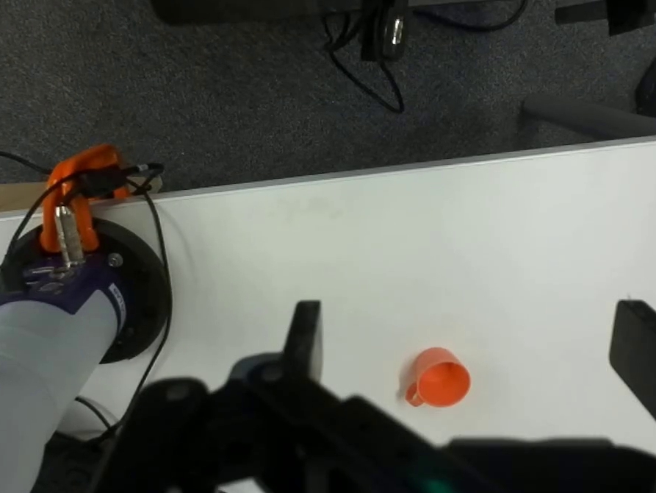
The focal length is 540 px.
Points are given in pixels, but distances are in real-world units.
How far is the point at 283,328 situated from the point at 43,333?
0.789 feet

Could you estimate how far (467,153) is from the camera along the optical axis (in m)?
1.369

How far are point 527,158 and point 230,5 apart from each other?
302 mm

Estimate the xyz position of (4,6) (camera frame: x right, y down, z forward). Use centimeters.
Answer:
(-70.8, -52.6, 123.7)

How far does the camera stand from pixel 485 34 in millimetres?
1266

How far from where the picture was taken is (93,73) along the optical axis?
1.291m

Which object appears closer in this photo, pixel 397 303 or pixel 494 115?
pixel 397 303

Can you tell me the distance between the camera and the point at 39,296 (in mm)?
465

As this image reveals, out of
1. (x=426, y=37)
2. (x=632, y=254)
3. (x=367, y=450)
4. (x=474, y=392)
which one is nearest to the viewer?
(x=367, y=450)

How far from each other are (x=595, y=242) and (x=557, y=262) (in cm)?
4.4

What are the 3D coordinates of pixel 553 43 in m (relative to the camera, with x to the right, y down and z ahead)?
(0.546, -0.492, 1.276)

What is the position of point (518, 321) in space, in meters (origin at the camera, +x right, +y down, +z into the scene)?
(0.211, 0.084, 0.584)

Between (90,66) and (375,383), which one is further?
(90,66)

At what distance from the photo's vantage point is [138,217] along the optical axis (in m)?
0.560

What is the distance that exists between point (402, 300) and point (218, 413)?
1.553ft

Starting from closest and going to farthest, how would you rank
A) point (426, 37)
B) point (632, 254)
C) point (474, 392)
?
point (632, 254)
point (474, 392)
point (426, 37)

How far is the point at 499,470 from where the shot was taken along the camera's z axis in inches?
3.44

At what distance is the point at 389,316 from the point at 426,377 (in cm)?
8.9

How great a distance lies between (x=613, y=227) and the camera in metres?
0.543

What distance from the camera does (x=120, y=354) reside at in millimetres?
596

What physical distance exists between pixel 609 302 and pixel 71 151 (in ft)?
4.104

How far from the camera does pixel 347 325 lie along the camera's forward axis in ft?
1.925

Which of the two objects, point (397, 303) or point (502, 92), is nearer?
point (397, 303)
